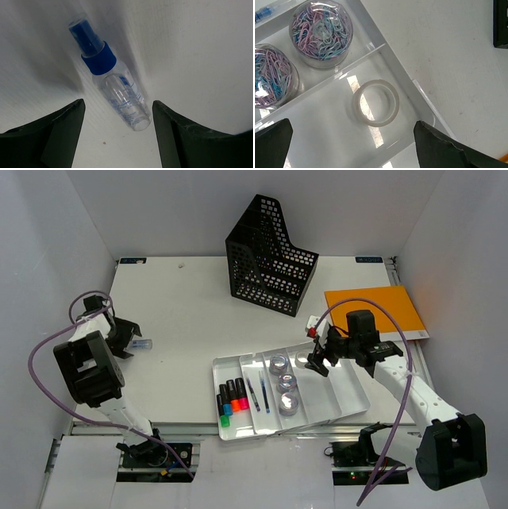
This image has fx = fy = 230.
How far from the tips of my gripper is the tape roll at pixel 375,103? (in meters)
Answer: 0.119 meters
